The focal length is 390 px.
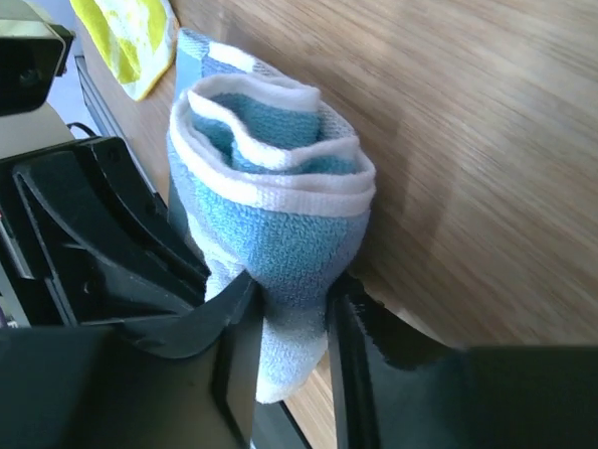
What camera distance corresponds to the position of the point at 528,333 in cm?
9.4

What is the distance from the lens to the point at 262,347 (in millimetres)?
142

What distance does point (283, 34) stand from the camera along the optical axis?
141 millimetres

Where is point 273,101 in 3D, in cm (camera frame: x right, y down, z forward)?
(-0.7, -3.5, 11.2)

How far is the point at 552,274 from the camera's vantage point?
3.34 inches

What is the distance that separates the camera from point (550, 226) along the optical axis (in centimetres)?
8.2

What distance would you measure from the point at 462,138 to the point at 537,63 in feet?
0.073

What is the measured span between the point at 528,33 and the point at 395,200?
5.5 centimetres

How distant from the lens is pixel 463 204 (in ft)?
0.324

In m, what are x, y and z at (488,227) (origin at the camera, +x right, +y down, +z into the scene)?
(0.046, 0.001, 0.094)

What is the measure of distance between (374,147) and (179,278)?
4.38 inches

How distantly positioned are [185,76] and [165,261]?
8.5cm

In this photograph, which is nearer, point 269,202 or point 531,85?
point 531,85

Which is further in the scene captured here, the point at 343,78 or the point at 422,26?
the point at 343,78

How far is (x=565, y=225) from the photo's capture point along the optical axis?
0.080m

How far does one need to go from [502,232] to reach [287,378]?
9.8 cm

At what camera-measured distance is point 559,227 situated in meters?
0.081

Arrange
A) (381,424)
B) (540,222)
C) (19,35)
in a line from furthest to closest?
(19,35) > (540,222) > (381,424)

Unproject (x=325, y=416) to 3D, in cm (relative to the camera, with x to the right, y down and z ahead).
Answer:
(1.4, 10.2, 20.9)

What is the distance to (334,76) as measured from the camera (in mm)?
126

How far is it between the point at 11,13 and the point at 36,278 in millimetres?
106

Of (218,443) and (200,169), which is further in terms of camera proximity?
(200,169)

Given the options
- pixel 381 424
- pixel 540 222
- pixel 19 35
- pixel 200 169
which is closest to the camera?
pixel 381 424
